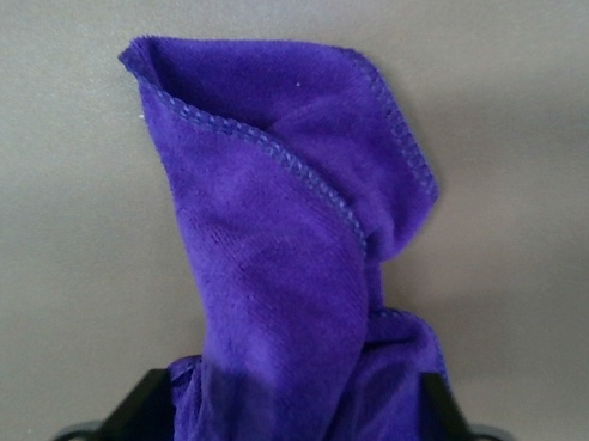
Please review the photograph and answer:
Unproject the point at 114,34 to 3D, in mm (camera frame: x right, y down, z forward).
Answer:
(-63, -66, 167)

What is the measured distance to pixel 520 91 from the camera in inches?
6.01

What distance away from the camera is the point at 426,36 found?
0.152m

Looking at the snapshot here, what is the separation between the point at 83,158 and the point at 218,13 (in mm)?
75

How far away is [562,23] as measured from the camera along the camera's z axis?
145 mm

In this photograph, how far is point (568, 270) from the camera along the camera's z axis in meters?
0.167

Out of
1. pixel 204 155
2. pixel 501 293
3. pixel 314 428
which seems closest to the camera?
pixel 314 428

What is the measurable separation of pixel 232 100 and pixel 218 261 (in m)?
0.054

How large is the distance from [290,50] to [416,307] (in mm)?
106

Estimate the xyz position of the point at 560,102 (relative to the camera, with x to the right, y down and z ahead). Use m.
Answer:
(0.091, -0.041, 0.151)

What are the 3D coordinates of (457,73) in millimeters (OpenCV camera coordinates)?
(56, -50, 154)

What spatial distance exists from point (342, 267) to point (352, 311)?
0.044 ft

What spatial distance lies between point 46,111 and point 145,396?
112 mm

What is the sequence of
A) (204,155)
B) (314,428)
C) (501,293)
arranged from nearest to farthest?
(314,428) → (204,155) → (501,293)

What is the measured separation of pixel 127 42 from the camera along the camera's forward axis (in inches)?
6.57

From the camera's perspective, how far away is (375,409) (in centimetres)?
14.4

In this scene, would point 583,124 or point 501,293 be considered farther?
point 501,293

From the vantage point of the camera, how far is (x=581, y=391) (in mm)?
180

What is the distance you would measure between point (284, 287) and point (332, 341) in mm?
20

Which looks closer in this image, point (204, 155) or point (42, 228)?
point (204, 155)

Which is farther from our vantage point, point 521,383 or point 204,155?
point 521,383

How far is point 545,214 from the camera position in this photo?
163 mm

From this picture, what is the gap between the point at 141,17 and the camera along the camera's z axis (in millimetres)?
164
